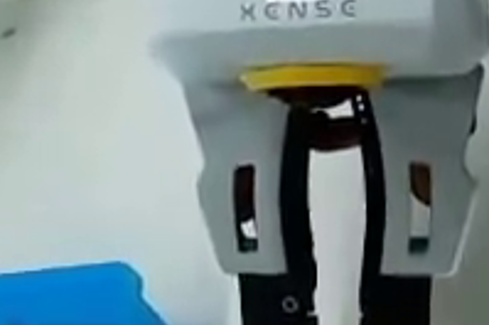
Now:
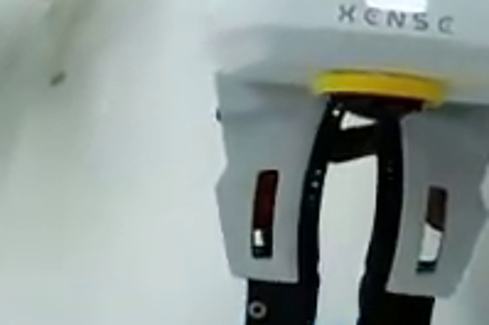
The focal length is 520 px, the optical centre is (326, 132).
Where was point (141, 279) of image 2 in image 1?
[24, 212]
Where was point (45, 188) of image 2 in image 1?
out of view
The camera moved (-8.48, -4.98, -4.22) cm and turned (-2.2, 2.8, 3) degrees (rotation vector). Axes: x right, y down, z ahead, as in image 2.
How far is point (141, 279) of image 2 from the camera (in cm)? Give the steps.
Match in image 1: (24, 212)
Lens distortion: too large to triangulate
Depth by eye ≈ 34.0 cm
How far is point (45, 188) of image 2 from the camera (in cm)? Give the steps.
Match in image 1: out of view, so can't triangulate
Depth by eye ≈ 40.8 cm
